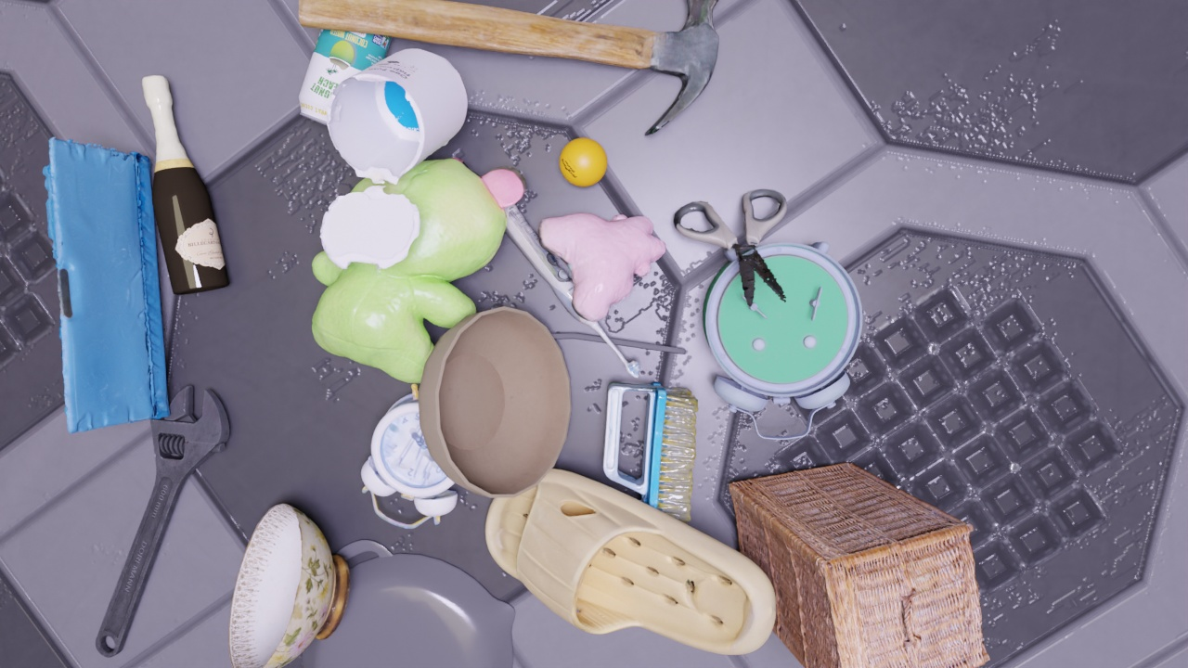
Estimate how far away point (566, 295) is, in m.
0.713
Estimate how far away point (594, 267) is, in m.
0.682
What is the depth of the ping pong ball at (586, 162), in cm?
71.0
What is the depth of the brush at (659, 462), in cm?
72.0
